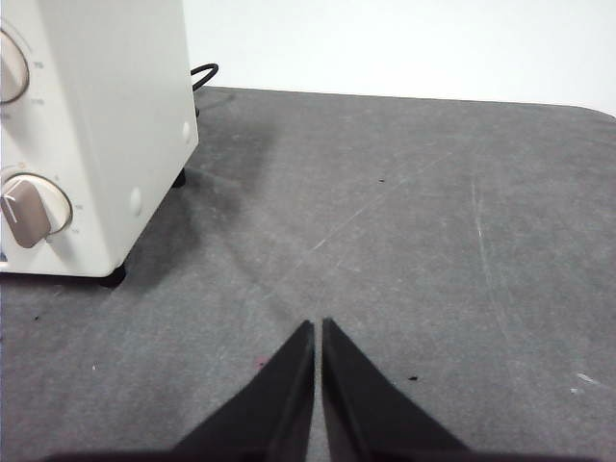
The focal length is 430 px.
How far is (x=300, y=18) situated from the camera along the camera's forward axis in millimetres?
626

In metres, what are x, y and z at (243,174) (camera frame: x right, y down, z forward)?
(-0.075, -0.057, 0.446)

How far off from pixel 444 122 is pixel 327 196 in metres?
0.275

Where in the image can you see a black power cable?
[203, 76]

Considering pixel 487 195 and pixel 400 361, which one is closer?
pixel 400 361

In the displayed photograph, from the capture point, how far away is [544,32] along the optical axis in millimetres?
624

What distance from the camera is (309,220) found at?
1.248 ft

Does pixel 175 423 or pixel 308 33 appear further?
pixel 308 33

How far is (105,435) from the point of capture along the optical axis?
21.3 cm

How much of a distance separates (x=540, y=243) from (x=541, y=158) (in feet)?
0.635

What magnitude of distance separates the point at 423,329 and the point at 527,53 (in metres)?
0.542

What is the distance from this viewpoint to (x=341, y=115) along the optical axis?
0.608 m

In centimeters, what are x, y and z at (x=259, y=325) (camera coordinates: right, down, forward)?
(-3.6, 6.2, 27.7)

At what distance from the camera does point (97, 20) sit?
22.7 cm

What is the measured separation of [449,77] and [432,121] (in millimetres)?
114

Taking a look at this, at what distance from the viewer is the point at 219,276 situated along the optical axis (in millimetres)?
313

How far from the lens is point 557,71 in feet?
2.147
